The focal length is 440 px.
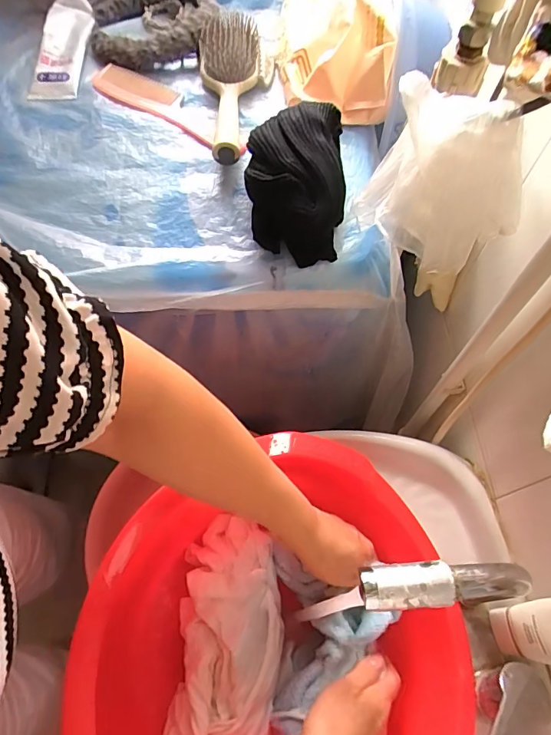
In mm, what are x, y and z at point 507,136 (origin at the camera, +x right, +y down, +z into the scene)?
(162, -160, 307)

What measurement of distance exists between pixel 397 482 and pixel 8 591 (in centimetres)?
42.3

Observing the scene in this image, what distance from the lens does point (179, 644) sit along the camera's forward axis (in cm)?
46.4

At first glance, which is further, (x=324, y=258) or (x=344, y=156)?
(x=344, y=156)

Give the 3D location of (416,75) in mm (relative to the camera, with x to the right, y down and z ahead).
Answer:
(101, -209, 316)

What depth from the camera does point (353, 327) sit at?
1.734ft

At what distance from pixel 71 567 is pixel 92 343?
71.7cm

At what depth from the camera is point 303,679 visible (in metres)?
0.41

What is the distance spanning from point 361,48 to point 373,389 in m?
0.42

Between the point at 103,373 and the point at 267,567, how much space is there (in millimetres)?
320

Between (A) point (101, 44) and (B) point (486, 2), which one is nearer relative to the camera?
(B) point (486, 2)

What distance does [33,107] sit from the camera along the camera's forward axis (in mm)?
519

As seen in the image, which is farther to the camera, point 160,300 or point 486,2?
point 160,300

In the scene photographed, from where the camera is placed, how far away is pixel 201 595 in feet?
1.43

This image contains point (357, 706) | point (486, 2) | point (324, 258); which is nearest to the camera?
point (486, 2)

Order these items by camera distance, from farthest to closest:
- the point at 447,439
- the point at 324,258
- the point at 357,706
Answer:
1. the point at 447,439
2. the point at 324,258
3. the point at 357,706

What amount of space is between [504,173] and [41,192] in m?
0.46

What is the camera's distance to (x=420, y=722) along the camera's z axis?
0.40 meters

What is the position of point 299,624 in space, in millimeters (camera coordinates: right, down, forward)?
(26, 277, 474)

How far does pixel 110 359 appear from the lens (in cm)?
23.3

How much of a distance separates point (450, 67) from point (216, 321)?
314 mm

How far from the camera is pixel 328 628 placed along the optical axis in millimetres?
407

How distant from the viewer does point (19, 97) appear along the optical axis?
0.52 metres
